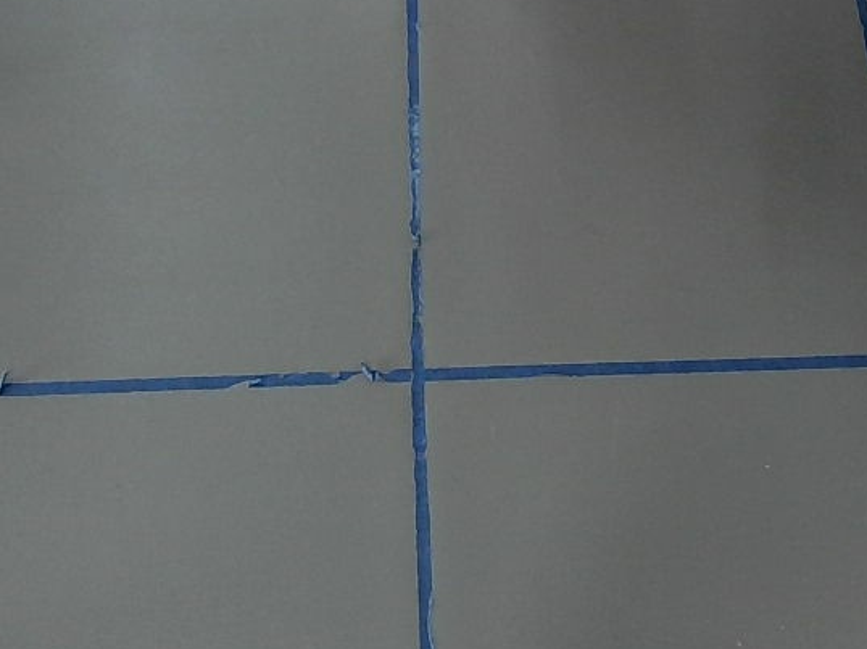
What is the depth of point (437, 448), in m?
0.812
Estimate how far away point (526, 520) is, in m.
0.792
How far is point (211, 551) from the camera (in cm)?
77.7
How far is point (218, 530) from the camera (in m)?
0.781
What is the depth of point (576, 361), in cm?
84.3
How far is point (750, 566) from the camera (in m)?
0.787
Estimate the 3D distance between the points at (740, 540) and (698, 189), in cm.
28.1
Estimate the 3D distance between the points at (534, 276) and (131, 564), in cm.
36.0
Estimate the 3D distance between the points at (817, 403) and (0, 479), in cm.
59.9
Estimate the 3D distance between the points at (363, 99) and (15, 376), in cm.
34.4
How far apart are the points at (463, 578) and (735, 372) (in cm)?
25.6
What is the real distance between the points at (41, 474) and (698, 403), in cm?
48.1
